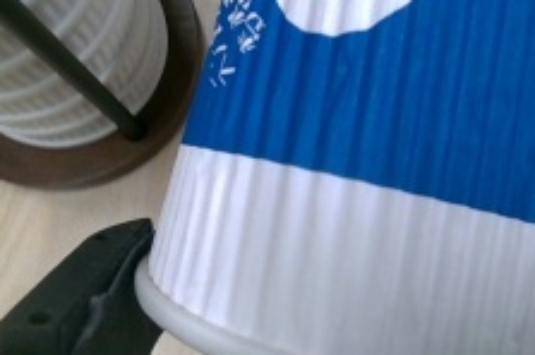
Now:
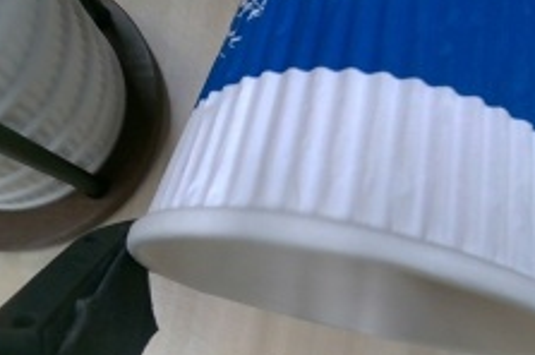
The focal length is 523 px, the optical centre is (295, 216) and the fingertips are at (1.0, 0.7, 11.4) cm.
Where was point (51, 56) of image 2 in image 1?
out of view
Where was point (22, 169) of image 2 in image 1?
[71, 99]
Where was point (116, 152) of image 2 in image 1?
[155, 96]
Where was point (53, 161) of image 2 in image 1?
[101, 95]
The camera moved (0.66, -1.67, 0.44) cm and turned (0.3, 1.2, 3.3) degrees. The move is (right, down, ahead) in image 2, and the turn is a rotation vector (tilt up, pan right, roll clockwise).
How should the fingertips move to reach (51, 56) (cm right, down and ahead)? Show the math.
In image 1: out of view, so can't triangulate
Depth ≈ 13.5 cm
Right of the camera = (x - centre x) * depth / focal length = (51 - 295) * 13.5 / 523 = -6.3 cm
Down from the camera = (y - centre y) * depth / focal length = (56 - 216) * 13.5 / 523 = -4.1 cm
Offset = (right, down, depth) - fingertips = (-6.3, -4.1, 13.5) - (1.0, 0.7, 11.4) = (-7.3, -4.8, 2.1) cm
Between the fingers? no
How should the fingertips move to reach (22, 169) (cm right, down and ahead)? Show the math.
In image 1: (71, 99)
Lens distortion: small
With the camera's turn undone = (71, 99) rotated by (-0.3, -1.2, -3.3) degrees = (52, 114)
Parallax in y = 114 - 169 = -55 px
Pixels from centre = 114 - 216 = -102 px
Depth = (focal length * move down - pixels from centre * move ahead) / parallax = (523 * (-1.67) - (-102) * 0.44) / (-55) = (-873.41 - (-44.88)) / (-55) = -828.53 / (-55) = 15.1 cm
Right of the camera = (x - centre x) * depth / focal length = (22 - 295) * 15.1 / 523 = -7.9 cm
Down from the camera = (y - centre y) * depth / focal length = (169 - 216) * 15.1 / 523 = -1.4 cm
Offset = (right, down, depth) - fingertips = (-7.9, -1.4, 15.1) - (1.0, 0.7, 11.4) = (-8.9, -2.1, 3.7) cm
Between the fingers? no
